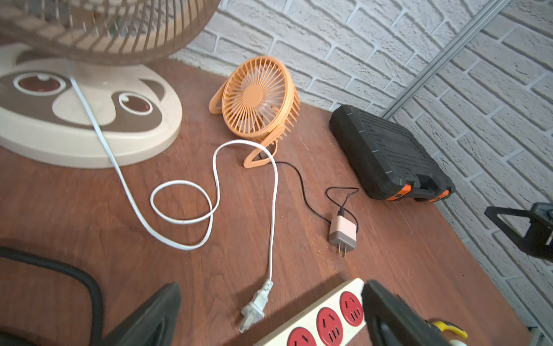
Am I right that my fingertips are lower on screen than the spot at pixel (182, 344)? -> No.
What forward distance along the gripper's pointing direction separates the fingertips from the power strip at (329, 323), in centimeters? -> I'd say 6.4 cm.
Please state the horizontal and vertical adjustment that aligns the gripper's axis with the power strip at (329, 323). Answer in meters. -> The gripper should go 0.064 m right and 0.150 m down.
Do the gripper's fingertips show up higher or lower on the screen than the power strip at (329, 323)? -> In the frame, the gripper's fingertips appear higher than the power strip at (329, 323).
